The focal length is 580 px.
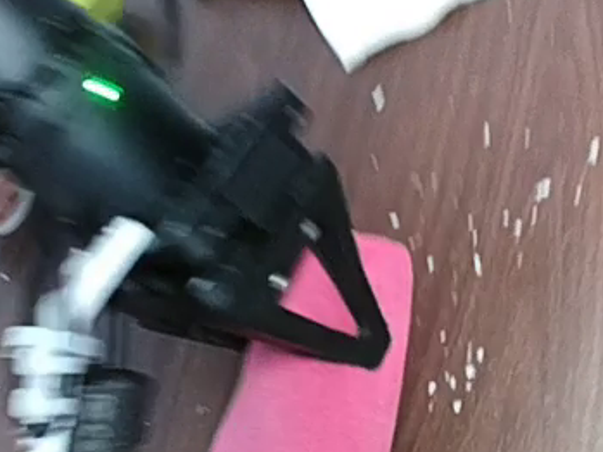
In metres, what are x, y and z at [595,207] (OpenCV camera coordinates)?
(0.131, -0.010, 0.238)

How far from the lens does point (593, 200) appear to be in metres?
0.24

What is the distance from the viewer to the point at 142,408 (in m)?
0.16

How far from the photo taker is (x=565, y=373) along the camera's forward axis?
8.33 inches

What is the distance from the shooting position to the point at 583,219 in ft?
0.78

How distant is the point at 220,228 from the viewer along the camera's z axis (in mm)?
157

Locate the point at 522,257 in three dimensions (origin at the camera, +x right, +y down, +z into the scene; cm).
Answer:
(9.6, 1.3, 24.1)

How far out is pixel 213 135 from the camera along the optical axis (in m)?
0.18

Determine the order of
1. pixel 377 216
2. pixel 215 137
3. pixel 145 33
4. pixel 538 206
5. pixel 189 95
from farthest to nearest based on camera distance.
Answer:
pixel 145 33 > pixel 189 95 > pixel 377 216 > pixel 538 206 > pixel 215 137

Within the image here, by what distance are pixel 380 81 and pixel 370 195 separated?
74 millimetres

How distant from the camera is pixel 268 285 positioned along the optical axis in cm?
17.3

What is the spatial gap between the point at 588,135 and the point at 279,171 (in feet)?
0.55

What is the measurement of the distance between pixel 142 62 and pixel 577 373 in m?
0.20

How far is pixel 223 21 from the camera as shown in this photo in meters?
0.40

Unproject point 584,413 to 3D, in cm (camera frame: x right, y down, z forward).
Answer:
(11.2, 7.1, 20.1)

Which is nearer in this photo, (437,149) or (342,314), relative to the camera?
(342,314)

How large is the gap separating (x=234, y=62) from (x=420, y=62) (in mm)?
127

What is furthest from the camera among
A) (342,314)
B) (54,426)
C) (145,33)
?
(145,33)

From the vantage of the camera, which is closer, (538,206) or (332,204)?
(332,204)

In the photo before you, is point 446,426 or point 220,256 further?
point 446,426

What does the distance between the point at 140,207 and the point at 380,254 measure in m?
0.11

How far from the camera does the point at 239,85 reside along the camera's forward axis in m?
0.36

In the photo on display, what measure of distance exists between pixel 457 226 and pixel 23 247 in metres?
0.29
